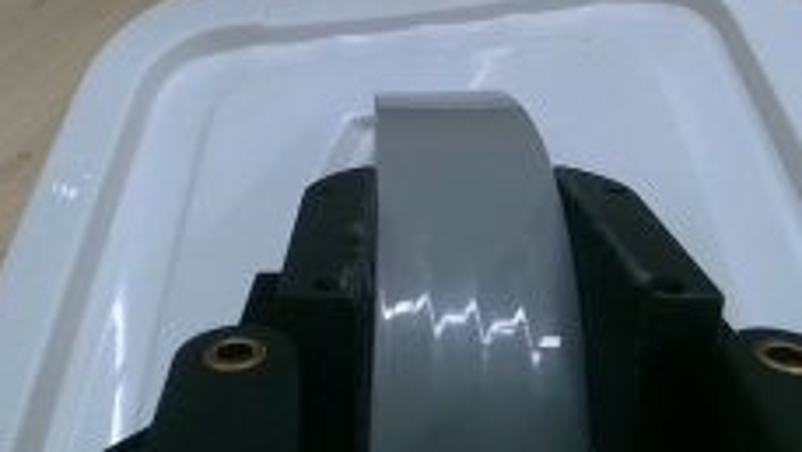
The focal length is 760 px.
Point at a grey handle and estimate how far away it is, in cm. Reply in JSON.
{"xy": [464, 320], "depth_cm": 7.4}
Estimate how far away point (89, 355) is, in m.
0.137
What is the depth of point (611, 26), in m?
0.174
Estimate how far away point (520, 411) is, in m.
0.071
